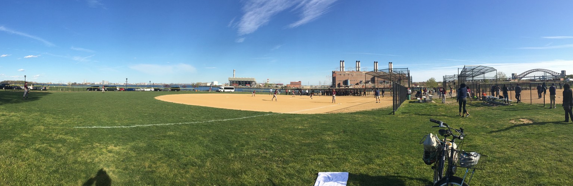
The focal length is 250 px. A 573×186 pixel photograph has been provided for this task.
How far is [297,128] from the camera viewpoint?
10.6 metres

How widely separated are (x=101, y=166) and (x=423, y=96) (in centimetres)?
3322

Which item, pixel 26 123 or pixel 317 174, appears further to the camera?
pixel 26 123

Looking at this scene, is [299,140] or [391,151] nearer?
[391,151]

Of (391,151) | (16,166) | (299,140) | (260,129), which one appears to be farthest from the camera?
(260,129)

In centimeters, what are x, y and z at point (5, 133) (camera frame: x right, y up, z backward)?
(-778, -111, -621)

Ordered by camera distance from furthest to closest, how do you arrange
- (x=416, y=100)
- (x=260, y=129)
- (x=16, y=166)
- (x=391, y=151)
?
(x=416, y=100)
(x=260, y=129)
(x=391, y=151)
(x=16, y=166)

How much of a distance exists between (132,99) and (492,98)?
1389 inches

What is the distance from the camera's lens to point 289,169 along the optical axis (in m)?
5.40

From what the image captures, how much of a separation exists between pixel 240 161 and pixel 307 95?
4940 cm

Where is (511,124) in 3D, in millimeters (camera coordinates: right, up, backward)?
(8784, -1261, -10502)

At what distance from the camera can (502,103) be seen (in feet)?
63.7

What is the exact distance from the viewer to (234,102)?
29094 mm

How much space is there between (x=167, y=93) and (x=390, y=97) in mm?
44398

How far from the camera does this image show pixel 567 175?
4814 millimetres

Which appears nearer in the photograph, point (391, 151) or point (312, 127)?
point (391, 151)

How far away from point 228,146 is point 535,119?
12930 mm

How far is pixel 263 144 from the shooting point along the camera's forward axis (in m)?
7.52

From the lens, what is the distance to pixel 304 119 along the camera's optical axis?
43.7ft

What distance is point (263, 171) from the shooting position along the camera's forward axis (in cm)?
527

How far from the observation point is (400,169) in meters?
5.35

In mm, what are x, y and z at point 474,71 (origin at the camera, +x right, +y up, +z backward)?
(18588, 2163, -26377)

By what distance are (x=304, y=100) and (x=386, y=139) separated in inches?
1109
